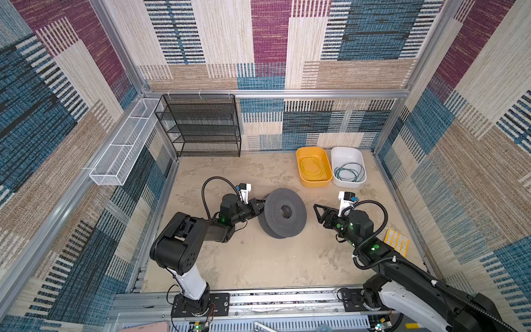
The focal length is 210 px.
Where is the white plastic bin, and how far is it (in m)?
(348, 164), 1.141 m
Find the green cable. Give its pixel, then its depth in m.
(349, 172), 1.131 m
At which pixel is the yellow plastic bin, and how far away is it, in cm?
(314, 167), 115.0 cm
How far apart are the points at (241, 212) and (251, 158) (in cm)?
47.1
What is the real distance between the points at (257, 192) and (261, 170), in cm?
14.9
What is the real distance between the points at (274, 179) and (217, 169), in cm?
32.6
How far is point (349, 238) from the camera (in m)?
0.669
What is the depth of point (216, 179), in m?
0.832
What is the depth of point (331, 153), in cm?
114.5
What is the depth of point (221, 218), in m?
0.754
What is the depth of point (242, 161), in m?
1.206
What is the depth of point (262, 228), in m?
0.844
